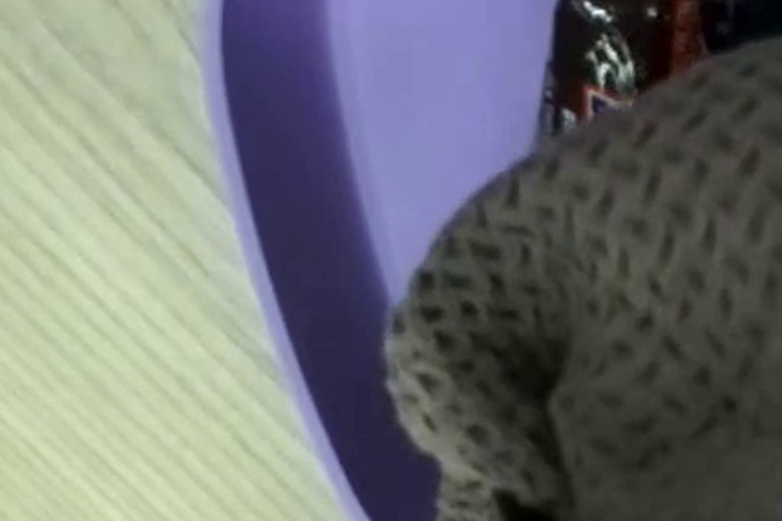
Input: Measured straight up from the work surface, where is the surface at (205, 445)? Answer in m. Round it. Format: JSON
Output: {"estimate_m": 0.00}
